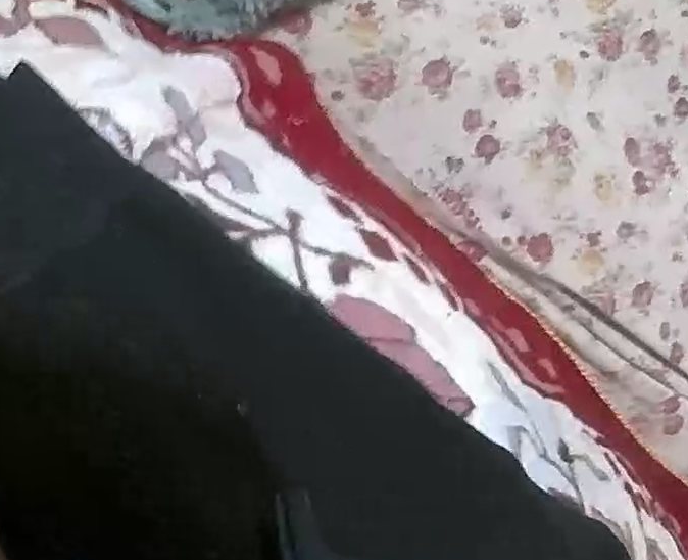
[INFO] larger camera distance the spot at pixel (612, 360) or the spot at pixel (93, 232): spot at pixel (612, 360)
[INFO] larger camera distance the spot at pixel (568, 170) or the spot at pixel (189, 46): spot at pixel (568, 170)
[INFO] larger camera distance the spot at pixel (662, 386) or the spot at pixel (487, 372): spot at pixel (662, 386)
[INFO] the spot at pixel (53, 26) observed depth (m): 0.282
[INFO] d(the spot at pixel (612, 360), the spot at pixel (487, 372)) (m): 0.255
[INFO] real distance the spot at pixel (189, 46) to the spot at pixel (53, 26) (m): 0.091
